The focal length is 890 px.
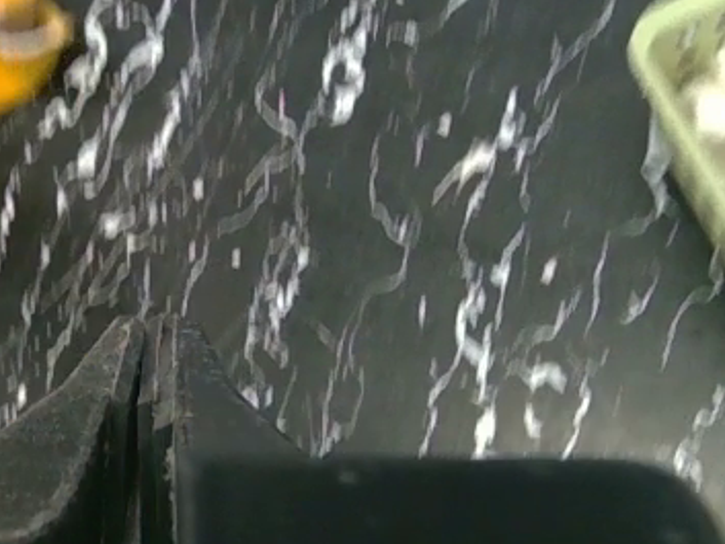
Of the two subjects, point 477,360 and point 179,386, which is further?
point 477,360

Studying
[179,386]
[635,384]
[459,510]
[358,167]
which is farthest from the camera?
[358,167]

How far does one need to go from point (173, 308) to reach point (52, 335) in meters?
0.08

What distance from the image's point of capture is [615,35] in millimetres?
448

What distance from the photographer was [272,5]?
1.662 ft

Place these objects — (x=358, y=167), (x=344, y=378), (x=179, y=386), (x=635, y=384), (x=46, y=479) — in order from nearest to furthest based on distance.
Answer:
(x=46, y=479), (x=179, y=386), (x=635, y=384), (x=344, y=378), (x=358, y=167)

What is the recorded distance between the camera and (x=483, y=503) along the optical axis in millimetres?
35

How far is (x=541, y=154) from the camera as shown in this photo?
441mm

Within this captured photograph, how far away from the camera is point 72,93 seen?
20.87 inches

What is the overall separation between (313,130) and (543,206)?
125 mm

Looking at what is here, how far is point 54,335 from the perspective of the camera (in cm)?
48.6

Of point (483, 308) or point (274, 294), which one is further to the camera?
point (274, 294)

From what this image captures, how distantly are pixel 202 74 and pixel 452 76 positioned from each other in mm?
145

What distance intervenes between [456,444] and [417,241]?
0.321ft

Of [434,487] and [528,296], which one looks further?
[528,296]

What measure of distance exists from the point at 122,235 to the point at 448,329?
19.1 centimetres

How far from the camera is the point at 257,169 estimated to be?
0.48 meters

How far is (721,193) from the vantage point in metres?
0.34

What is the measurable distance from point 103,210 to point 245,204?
8.9 cm

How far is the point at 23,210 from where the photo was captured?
20.28 inches

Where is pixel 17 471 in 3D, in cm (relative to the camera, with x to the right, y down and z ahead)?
(-3.1, 1.8, 7.8)

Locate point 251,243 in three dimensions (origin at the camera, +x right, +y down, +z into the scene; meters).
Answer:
(-0.059, -0.015, 0.469)

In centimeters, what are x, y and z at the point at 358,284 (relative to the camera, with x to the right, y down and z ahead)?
(-0.4, 0.6, 44.7)
